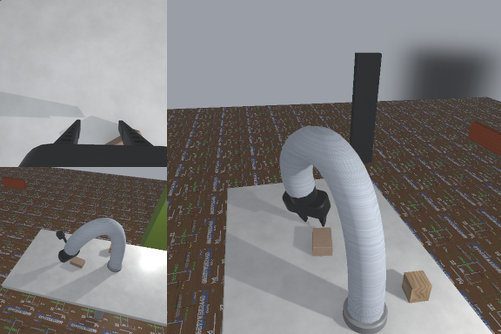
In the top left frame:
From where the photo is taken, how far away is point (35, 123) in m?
0.197

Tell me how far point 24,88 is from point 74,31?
13.1 centimetres

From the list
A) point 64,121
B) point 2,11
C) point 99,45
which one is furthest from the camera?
point 2,11

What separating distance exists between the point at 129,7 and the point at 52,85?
20.4 centimetres

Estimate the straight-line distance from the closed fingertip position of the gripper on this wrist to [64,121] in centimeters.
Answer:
5.5

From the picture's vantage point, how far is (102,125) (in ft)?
0.632

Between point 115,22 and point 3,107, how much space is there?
0.235 meters

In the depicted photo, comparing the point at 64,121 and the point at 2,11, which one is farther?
the point at 2,11

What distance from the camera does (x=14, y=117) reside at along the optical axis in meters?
0.200

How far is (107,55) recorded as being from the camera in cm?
22.0

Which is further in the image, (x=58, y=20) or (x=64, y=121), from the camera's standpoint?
(x=58, y=20)

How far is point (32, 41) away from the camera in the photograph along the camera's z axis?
23.0 cm

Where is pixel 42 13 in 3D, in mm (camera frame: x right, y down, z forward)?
(-75, -130, 243)

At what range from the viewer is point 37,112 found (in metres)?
0.201

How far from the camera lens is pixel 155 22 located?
233 mm

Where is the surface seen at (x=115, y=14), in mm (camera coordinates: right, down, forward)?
(60, -130, 239)

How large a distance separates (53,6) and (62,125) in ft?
0.703

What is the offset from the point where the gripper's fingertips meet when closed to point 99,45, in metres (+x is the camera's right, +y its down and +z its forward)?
(0.007, -0.122, 0.054)

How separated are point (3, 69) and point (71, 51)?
0.114m

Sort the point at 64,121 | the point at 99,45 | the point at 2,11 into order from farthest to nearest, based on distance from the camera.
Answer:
the point at 2,11 → the point at 99,45 → the point at 64,121

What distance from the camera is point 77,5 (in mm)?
246

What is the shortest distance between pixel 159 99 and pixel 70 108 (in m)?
0.142

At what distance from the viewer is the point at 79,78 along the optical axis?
0.211 meters

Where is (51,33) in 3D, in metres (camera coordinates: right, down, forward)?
(-0.056, -0.088, 0.233)
